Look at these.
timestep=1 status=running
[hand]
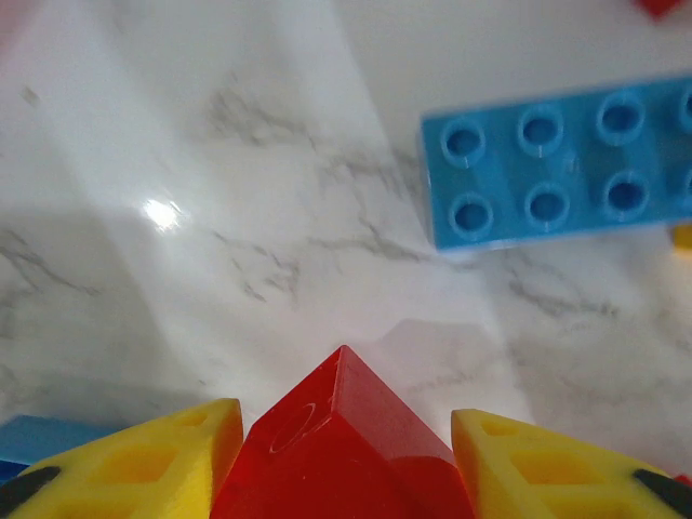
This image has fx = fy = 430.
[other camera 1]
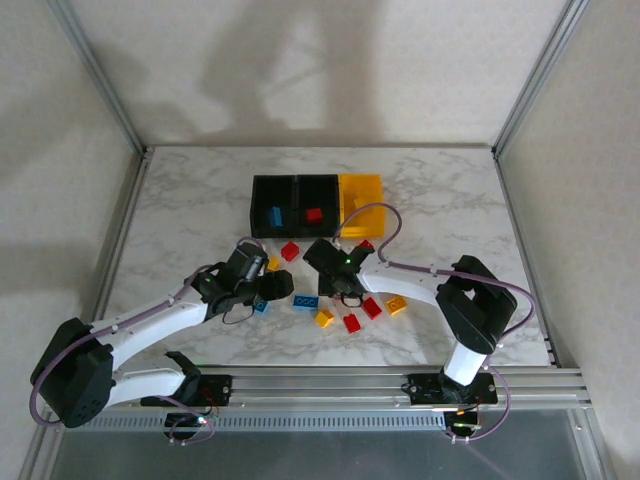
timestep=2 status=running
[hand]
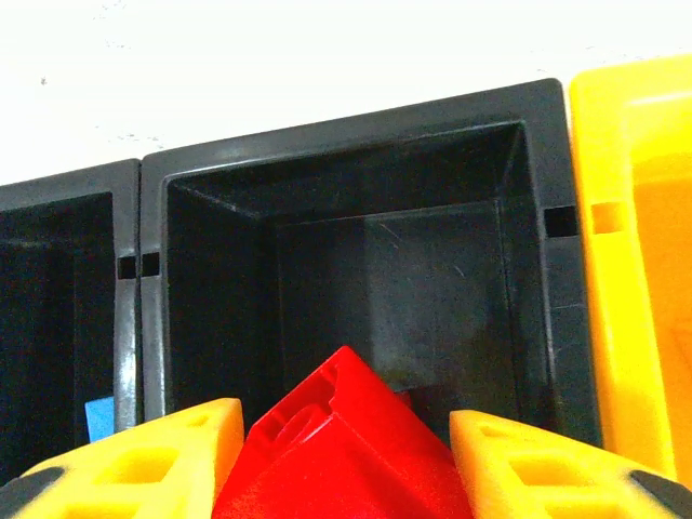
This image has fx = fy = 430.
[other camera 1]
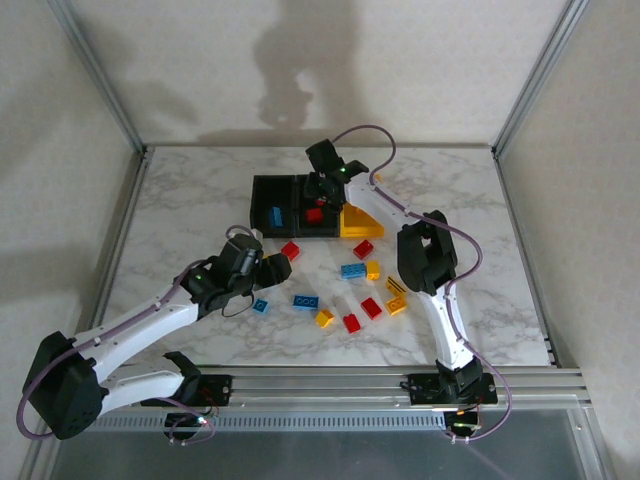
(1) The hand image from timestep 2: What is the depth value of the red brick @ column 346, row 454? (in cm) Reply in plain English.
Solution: It's roughly 7.3 cm from the lens.
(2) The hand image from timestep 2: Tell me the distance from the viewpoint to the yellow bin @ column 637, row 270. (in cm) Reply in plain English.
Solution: The depth is 9.2 cm.
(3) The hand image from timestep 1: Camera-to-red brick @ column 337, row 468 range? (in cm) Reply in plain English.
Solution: Maybe 7.4 cm.
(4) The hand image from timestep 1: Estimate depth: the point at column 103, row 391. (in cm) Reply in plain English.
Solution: Around 13.3 cm.
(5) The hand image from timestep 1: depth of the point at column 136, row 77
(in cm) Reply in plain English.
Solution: It's roughly 12.0 cm from the lens.
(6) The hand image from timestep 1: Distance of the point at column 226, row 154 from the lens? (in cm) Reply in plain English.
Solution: Looks like 12.0 cm.
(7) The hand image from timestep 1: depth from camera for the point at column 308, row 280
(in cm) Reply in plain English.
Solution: The depth is 12.2 cm.
